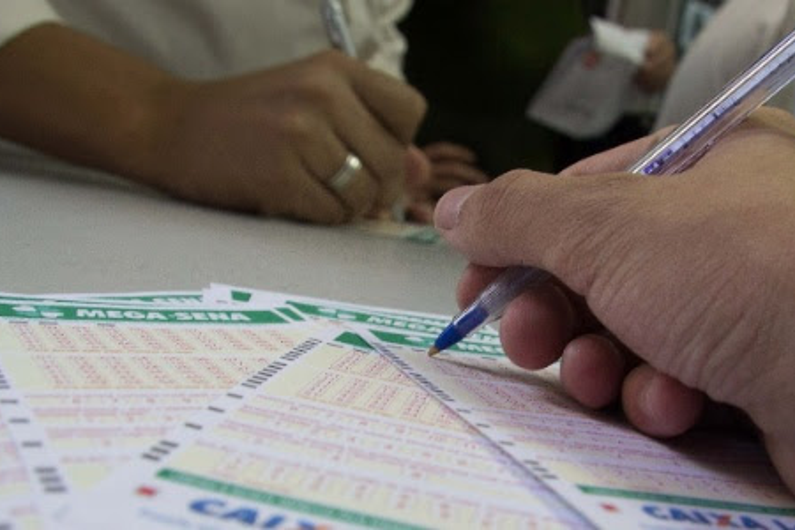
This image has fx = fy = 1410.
**Does point (620,207) fall at a range of less than 80 cm from the camera?**
Yes

**Depth estimate for the pen barrel located at (509,288), please. I need it in centimetres. Roughly is fine.**
37

**I want to know how far the paper slip located at (108,375) is from the camera. I need it in centimetres. Roughly is fine.**
32

**Length of the straight line joining point (725,225) and the paper slip located at (108,375), in centimetres? Roughly is fine.**
14

**the depth at point (725,225), in centimetres? Roughly is fine.**
32

**Using depth, how far is point (620,207) from the pen barrel located at (509,288), in centimetres? Roughly is fine.**
5

**Compute the depth of point (582,249) in camera coordinates. I need it in centimetres. Roughly is fine.**
34

**Point (615,209) — depth, in centimetres? Roughly is fine.**
34

